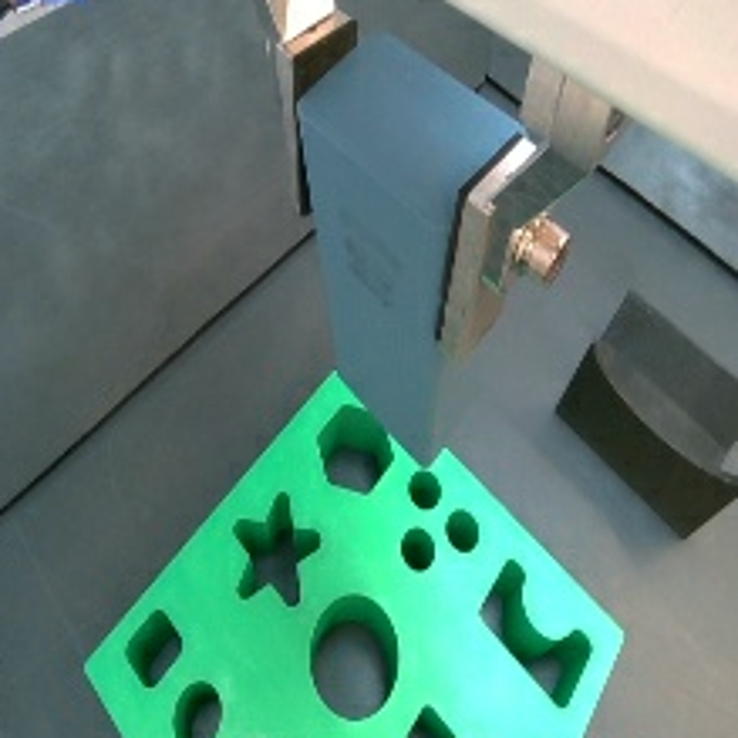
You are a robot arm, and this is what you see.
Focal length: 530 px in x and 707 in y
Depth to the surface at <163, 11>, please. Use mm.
344 mm
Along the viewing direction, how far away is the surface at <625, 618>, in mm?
379 mm
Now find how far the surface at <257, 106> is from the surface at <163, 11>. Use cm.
10.1 cm
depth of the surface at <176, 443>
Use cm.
41.0 cm
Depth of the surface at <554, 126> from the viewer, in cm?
9.4 cm
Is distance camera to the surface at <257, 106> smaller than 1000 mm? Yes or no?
yes
